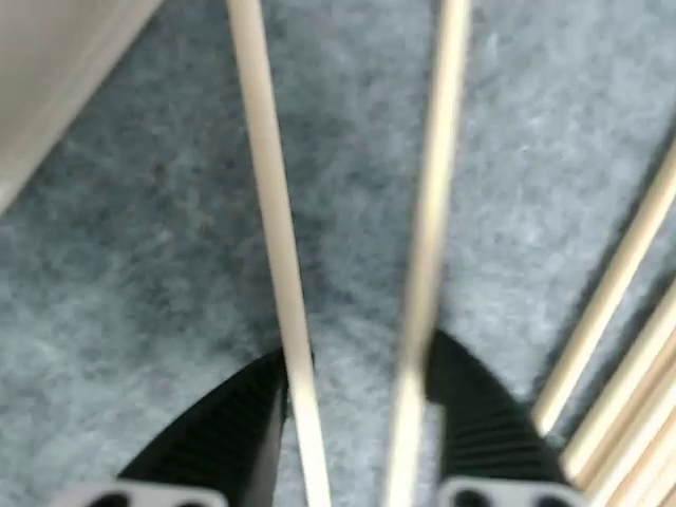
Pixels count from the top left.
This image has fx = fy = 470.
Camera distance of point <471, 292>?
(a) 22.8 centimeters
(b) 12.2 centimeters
b
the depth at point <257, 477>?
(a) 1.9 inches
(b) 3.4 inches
b
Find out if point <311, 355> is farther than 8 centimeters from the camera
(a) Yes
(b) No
a
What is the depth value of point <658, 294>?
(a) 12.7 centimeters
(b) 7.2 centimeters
a
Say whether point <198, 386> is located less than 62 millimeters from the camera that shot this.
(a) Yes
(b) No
b
